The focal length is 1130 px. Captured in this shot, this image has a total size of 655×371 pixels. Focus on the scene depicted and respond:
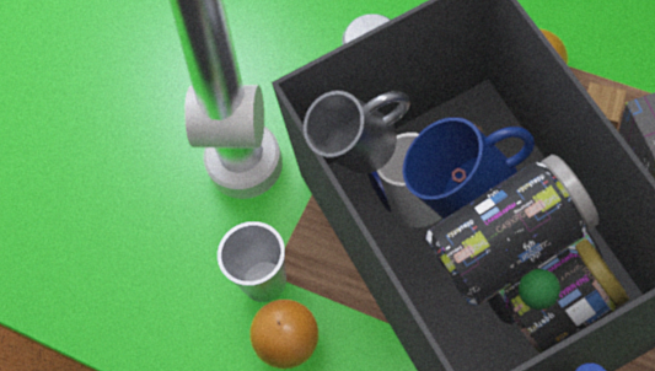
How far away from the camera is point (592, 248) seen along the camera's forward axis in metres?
1.108

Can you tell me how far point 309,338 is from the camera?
47.31 inches

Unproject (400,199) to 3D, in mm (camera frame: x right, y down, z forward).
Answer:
(75, 15, 1174)

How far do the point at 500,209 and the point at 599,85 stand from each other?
33.8 cm

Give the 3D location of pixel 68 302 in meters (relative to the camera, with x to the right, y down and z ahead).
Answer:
(-0.299, 0.135, 1.311)

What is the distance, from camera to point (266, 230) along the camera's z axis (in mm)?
1230

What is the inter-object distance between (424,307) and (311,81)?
0.932 ft

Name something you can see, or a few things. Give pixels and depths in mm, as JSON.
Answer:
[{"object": "jar", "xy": [575, 299], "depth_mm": 1097}, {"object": "mug", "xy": [460, 152], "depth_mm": 1150}, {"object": "ball", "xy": [540, 289], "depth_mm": 1070}]

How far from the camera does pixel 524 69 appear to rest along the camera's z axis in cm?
122.4

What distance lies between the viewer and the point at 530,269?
3.441ft

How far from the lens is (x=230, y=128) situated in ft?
3.992

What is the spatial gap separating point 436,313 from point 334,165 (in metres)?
0.220

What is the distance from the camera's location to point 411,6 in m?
1.429

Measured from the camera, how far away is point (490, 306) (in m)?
1.239
